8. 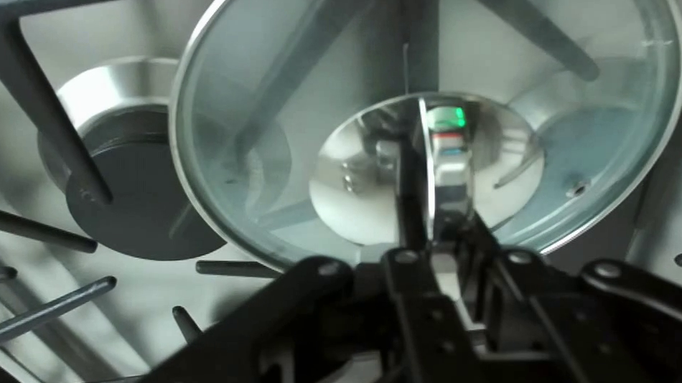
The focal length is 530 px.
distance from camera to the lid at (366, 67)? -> Approx. 0.174m
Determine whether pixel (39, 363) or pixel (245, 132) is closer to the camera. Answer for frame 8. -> Pixel (245, 132)
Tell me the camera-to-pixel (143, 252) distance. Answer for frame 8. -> Approx. 0.260m
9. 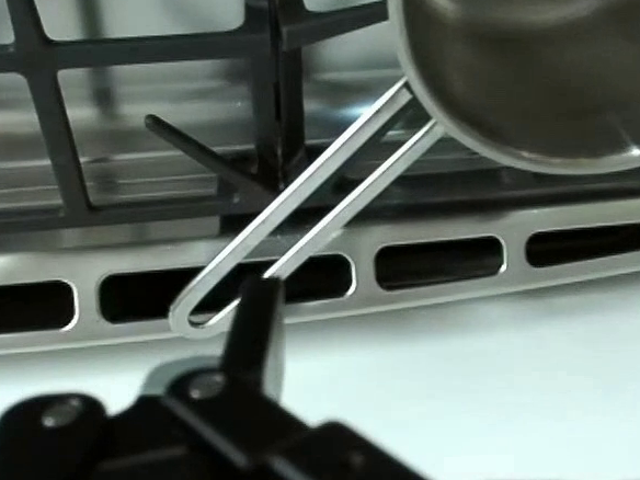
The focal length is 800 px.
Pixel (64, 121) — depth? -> Approx. 0.380m
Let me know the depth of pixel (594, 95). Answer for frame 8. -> Approx. 0.189m
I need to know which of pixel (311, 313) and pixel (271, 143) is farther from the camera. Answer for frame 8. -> Pixel (271, 143)
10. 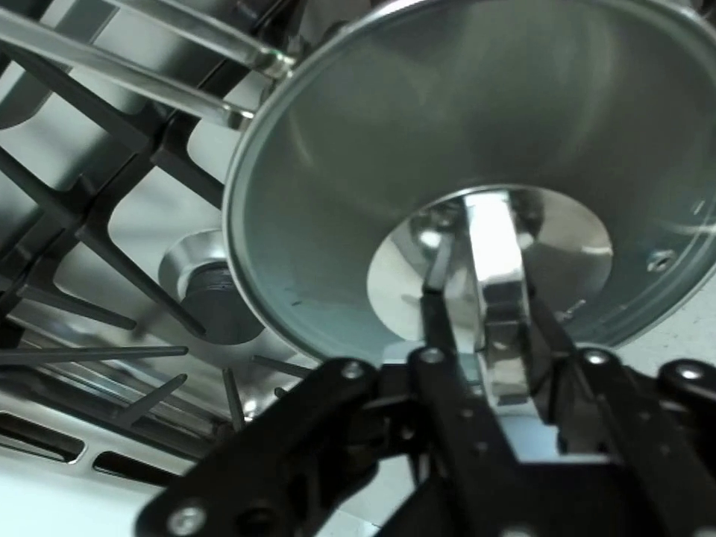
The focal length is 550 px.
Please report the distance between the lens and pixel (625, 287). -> Approx. 0.201m
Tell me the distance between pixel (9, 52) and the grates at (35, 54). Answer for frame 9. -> Approx. 0.011m
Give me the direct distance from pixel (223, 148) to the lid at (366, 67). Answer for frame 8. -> Approx. 0.058m
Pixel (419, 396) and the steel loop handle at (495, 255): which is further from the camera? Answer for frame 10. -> The steel loop handle at (495, 255)
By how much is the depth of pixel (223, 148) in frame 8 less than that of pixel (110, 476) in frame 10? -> 0.302m
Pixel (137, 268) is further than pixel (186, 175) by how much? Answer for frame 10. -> Approx. 0.050m
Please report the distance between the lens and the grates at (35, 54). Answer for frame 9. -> Approx. 0.356m
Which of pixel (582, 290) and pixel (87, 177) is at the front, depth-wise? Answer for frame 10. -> Pixel (582, 290)
